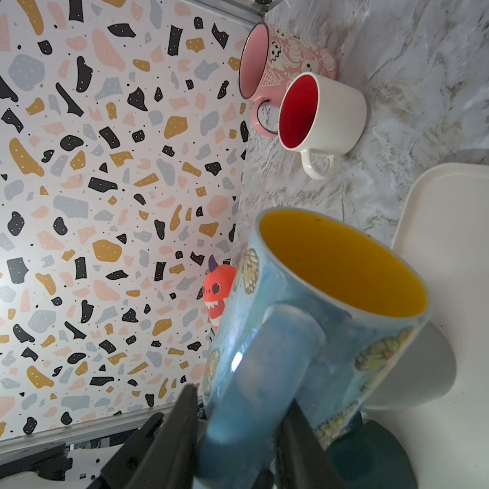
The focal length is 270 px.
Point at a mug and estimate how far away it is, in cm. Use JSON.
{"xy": [324, 107], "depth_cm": 30.8}
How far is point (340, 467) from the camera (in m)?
0.268
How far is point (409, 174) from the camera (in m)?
0.293
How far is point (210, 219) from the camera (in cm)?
74.3
